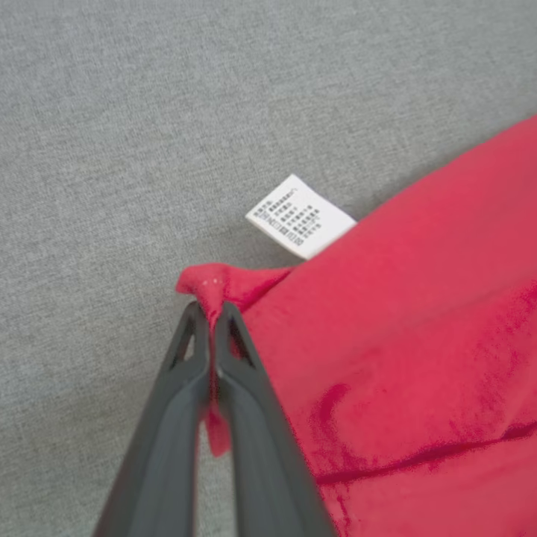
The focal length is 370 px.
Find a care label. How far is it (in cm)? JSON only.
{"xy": [301, 221], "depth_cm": 13.1}
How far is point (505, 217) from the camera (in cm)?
17.0
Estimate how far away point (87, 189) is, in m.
0.160
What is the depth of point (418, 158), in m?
0.179
